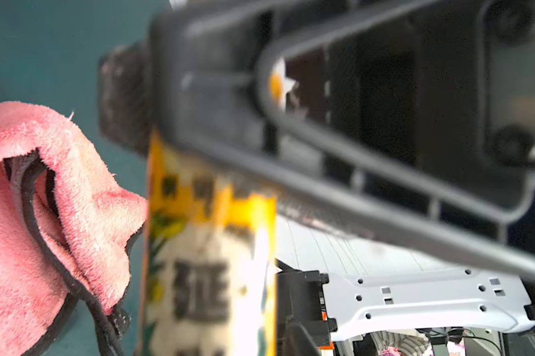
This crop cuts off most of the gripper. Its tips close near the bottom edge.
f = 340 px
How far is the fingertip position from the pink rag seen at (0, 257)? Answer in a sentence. Distance from the claw tips to the pink rag seen at (0, 257) is estimated at 6.0 inches.
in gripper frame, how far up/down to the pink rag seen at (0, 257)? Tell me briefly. It's 1.6 inches down in the gripper's frame.
